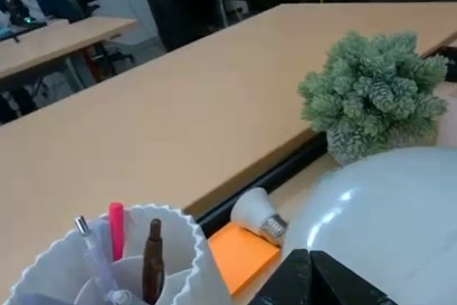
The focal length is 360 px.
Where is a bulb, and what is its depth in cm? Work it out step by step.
Pixel: (254, 213)
Edges: (253, 231), (270, 201)
Apparent span = sqrt((270 - 253)^2 + (231 - 201)^2) = 34 px
True span: about 3.5 cm
Distance from the camera = focal length * true span / apparent span = 360 * 3.5 / 34 = 37.1 cm
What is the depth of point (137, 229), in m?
0.247
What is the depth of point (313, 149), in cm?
46.9
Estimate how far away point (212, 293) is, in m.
0.207
